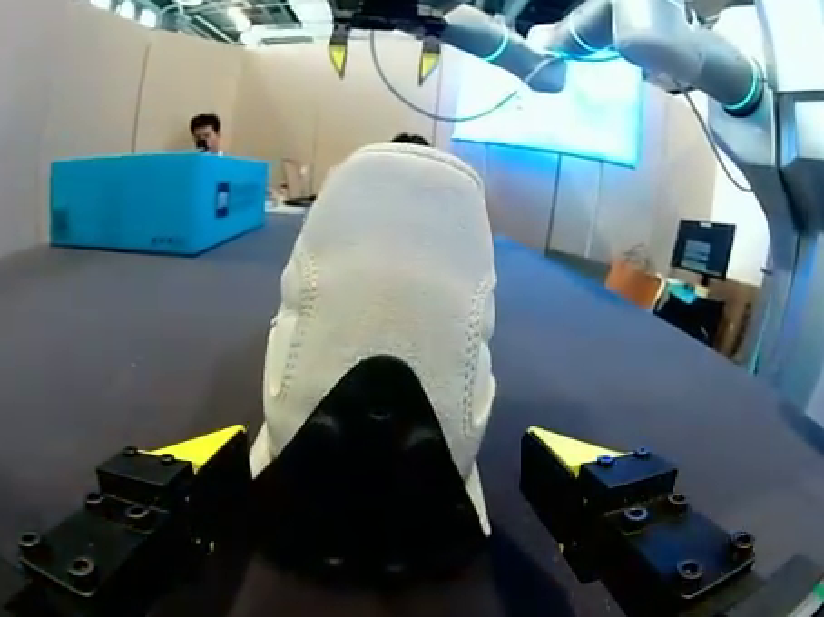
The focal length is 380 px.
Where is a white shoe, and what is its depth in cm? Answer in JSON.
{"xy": [389, 274], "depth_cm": 8.2}
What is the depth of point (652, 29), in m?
0.342
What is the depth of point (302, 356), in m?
0.085
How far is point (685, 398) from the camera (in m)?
0.223
